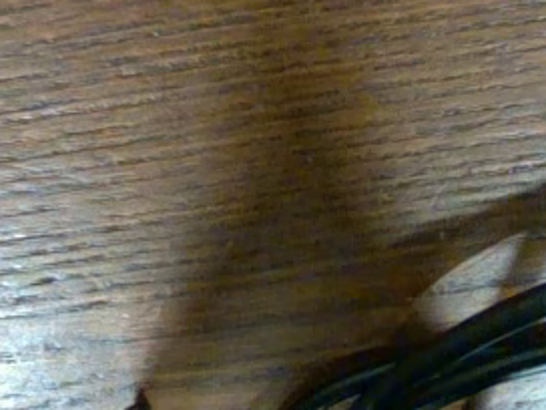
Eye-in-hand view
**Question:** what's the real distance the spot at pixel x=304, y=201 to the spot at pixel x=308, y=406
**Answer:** about 0.032 m

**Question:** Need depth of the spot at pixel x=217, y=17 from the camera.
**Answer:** about 0.072 m

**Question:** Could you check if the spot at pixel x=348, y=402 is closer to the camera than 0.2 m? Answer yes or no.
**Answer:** yes

